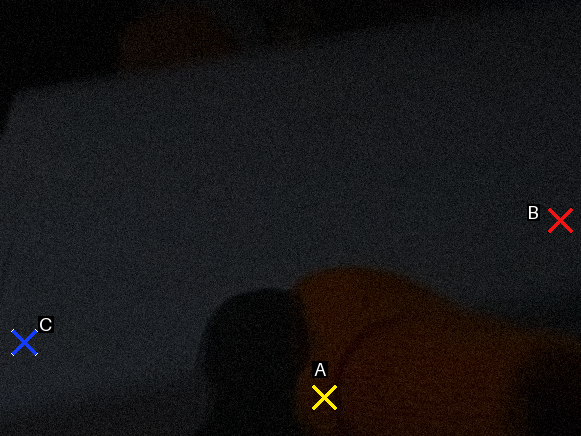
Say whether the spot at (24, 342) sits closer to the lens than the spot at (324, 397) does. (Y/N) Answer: N
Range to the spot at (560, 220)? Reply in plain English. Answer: 41.5 cm, roughly.
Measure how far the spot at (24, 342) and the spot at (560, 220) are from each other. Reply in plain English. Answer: roughly 27.5 cm
